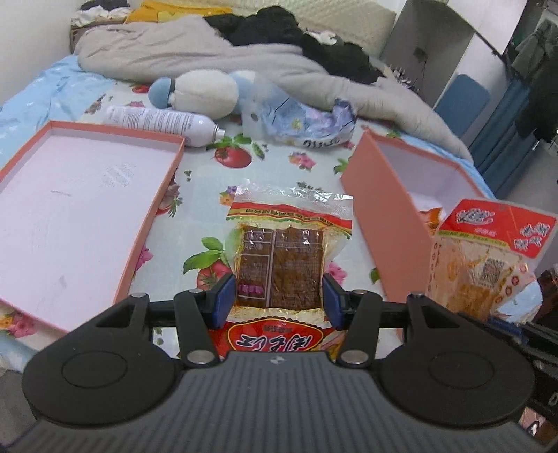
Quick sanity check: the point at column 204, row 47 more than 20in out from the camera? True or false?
true
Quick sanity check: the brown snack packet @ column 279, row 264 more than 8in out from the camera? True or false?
false
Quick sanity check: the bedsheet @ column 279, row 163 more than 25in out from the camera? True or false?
false
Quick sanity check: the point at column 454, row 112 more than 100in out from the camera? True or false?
false
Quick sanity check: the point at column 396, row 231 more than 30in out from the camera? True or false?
false
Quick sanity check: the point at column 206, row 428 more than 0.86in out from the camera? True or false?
true
